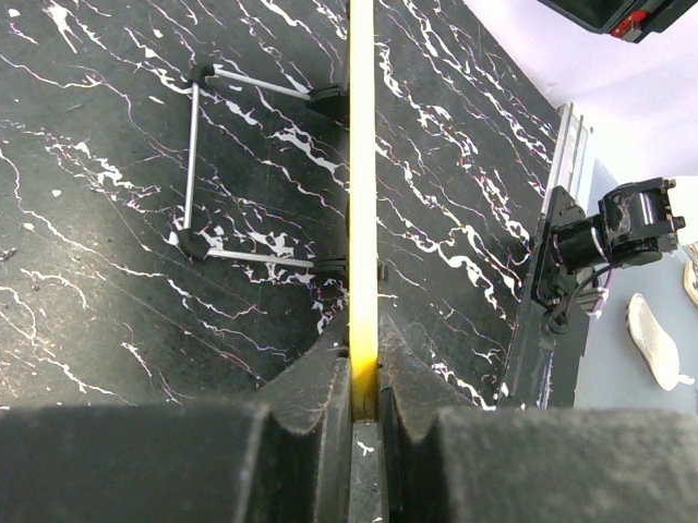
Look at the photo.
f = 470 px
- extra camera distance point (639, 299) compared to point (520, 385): 21.1 cm
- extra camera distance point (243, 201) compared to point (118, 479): 34.0 cm
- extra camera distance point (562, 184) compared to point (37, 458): 63.4 cm
